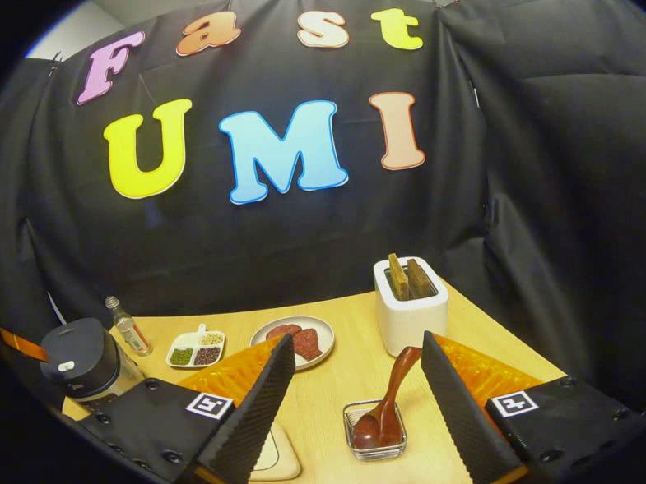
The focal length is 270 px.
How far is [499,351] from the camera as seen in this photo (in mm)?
406

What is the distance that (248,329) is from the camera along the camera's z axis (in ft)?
2.166

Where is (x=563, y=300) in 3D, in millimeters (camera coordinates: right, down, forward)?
(728, 225, 537)

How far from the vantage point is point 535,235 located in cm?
64.3

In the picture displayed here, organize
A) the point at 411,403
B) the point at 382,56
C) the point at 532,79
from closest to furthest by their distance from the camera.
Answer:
the point at 411,403
the point at 532,79
the point at 382,56

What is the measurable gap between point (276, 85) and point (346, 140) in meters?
0.308

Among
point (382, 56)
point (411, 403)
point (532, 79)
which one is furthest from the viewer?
point (382, 56)

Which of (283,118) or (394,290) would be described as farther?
(283,118)

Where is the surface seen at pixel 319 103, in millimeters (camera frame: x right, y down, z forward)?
(-24, -488, 714)

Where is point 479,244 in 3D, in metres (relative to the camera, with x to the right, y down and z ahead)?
(0.574, 0.017, 0.849)

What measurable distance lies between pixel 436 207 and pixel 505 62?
714 millimetres

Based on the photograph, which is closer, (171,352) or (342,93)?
(171,352)

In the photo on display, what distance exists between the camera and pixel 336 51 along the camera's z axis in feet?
2.214

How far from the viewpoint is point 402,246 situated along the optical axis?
89.2cm

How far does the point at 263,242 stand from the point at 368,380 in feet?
1.739

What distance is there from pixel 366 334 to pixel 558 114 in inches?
35.56

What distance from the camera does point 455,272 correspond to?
90.5 centimetres

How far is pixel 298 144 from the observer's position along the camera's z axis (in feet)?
2.407

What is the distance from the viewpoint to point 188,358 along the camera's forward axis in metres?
0.524

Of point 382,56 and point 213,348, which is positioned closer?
point 213,348

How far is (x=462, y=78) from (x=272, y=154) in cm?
80.5

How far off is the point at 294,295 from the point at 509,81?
113.3 centimetres
